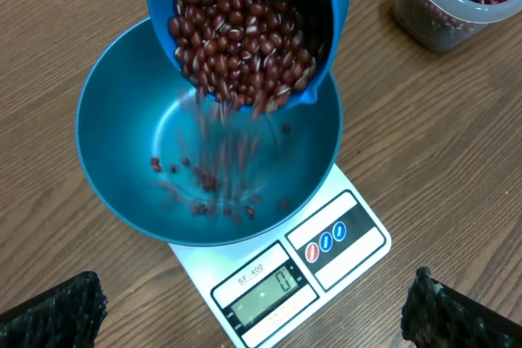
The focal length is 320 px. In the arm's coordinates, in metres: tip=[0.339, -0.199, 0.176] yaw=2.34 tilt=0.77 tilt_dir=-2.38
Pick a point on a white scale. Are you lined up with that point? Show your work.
White scale: at (268, 278)
Where the gripper would land if lowered straight down: (256, 285)
Gap right in the image ≈ 0.009 m
Gap up in the image ≈ 0.005 m
Image right, in the arm's axes = (cos(yaw), sin(yaw)) = (cos(2.34), sin(2.34)) = (-0.696, 0.718)
Image up, in the arm's axes = (-sin(yaw), cos(yaw)) = (-0.718, -0.696)
Move = gap right × image right + gap up × image up = 0.009 × (-0.696, 0.718) + 0.005 × (-0.718, -0.696) = (-0.010, 0.003) m
Target = tip + move = (0.339, -0.199) + (-0.010, 0.003) = (0.329, -0.196) m
Distance to move = √((-0.010)² + 0.003²) = 0.010 m
Lined up (within 0.02 m)? 0.010 < 0.02, so yes
